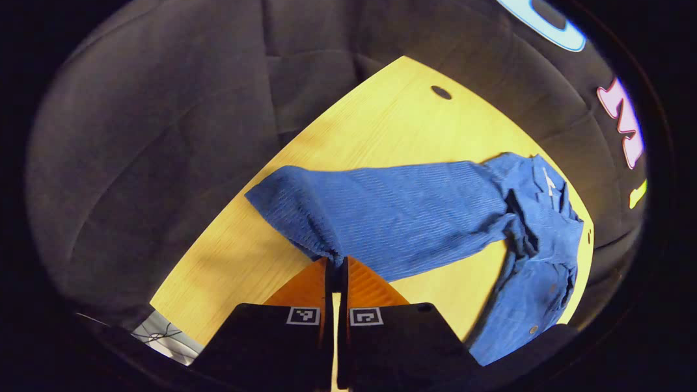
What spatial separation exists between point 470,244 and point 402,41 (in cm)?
44.9

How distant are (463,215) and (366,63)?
449 mm

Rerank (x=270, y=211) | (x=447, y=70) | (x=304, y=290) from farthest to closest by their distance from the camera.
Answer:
(x=447, y=70)
(x=270, y=211)
(x=304, y=290)

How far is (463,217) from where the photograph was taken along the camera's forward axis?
0.22 metres

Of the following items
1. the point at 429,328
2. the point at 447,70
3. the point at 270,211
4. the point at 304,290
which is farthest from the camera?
the point at 447,70

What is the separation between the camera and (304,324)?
0.209 feet

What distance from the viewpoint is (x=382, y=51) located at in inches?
14.23

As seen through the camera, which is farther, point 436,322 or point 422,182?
point 422,182

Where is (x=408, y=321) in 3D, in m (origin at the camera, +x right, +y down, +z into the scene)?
(0.024, 0.056, 0.065)

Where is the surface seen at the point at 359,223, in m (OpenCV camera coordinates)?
(0.010, 0.030, 0.192)

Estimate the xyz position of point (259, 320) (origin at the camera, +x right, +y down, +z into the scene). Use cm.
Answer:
(-3.3, 5.6, 6.2)

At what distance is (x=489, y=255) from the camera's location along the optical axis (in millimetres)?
210

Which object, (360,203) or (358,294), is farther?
(360,203)

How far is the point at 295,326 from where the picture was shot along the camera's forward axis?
0.201ft

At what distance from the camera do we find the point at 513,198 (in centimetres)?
23.0

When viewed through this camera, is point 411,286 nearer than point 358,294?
No

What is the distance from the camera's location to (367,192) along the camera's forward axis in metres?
0.21

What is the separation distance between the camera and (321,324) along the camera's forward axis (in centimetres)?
6.4

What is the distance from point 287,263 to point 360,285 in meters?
0.09

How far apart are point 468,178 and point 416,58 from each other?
13.21 inches

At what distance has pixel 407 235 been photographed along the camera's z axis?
197 mm

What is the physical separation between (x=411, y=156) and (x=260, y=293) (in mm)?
239

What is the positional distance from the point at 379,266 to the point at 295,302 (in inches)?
4.37
